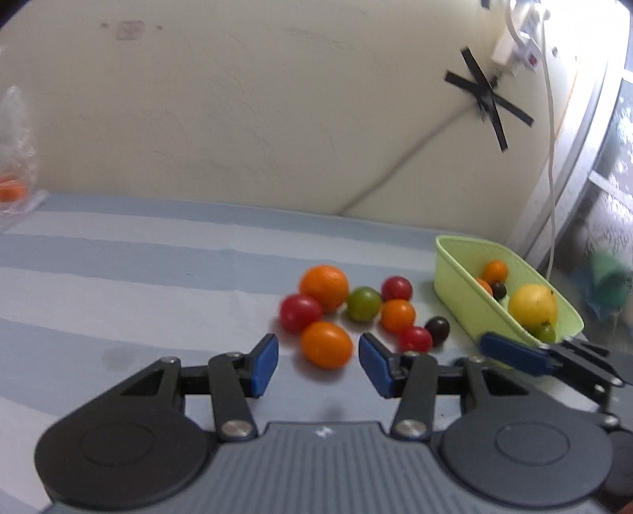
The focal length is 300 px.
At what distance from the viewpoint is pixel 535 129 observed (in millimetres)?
403

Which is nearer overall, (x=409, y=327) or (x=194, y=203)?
(x=409, y=327)

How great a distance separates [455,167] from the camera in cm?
42.2

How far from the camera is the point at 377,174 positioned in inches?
15.73

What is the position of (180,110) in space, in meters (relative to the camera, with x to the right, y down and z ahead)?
(-0.166, -0.189, 0.274)

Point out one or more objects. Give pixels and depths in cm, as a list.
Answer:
- green bin [467,293]: 24.7 cm

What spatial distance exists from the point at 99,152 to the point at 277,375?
13.45 inches

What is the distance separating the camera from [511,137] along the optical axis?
40.6cm

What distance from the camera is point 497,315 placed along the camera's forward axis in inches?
8.37

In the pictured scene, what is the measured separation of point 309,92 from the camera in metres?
0.304

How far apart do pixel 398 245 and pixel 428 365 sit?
1.014 feet

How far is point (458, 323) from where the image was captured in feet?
0.881

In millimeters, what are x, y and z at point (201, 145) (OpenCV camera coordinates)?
(-148, -154, 308)

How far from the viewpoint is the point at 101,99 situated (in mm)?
226

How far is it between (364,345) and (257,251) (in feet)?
0.585

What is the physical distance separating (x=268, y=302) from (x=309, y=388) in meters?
0.079

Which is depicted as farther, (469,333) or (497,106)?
(497,106)

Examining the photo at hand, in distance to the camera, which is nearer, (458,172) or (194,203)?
(194,203)
